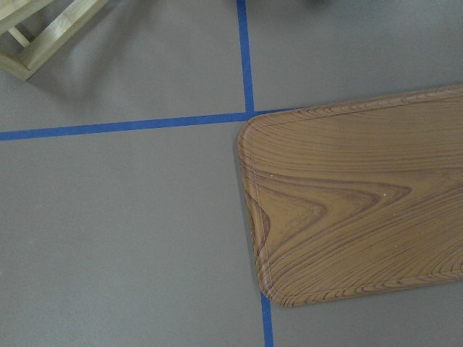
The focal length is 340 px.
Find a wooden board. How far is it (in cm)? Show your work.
Position in the image: (354, 183)
Edges: (348, 103), (377, 292)
Apparent size = sqrt((377 - 348)^2 + (292 - 103)^2) = 191 px
True size ≈ 21.3 cm
Depth = focal length * true size / apparent size = 340 * 21.3 / 191 = 37.9 cm
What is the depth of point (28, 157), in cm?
38.7
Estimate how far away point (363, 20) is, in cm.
38.8
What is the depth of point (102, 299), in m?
0.39
